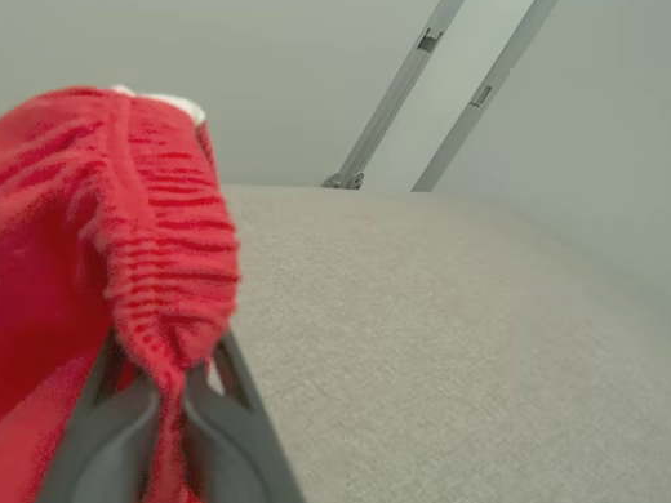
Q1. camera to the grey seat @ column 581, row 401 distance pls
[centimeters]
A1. 44.5 centimeters

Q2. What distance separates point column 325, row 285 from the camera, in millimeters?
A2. 404 millimeters

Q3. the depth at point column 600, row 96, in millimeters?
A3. 925 millimeters

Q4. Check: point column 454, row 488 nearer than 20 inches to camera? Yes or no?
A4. yes

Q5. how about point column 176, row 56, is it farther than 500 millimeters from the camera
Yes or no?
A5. yes

